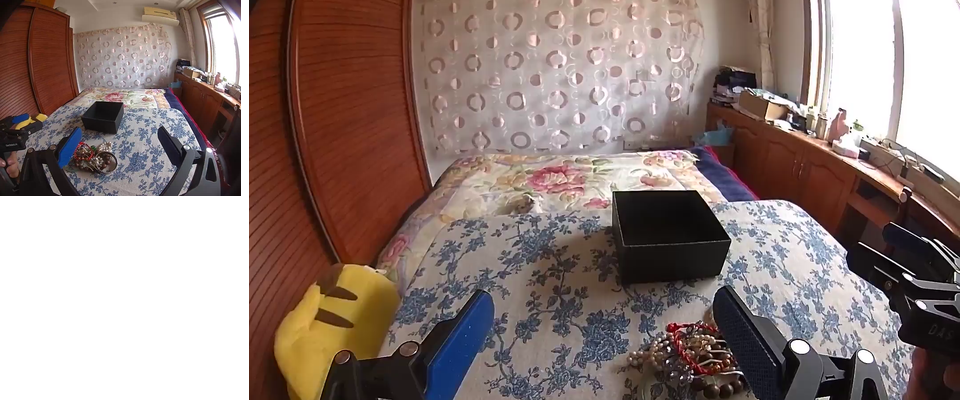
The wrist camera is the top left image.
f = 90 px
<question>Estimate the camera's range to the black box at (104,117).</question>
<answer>15.1 in.</answer>
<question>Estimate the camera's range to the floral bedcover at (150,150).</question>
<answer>8.9 in.</answer>
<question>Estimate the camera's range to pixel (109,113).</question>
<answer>15.7 in.</answer>
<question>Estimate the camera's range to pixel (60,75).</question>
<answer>41.1 in.</answer>
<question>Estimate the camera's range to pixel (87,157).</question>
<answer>7.9 in.</answer>
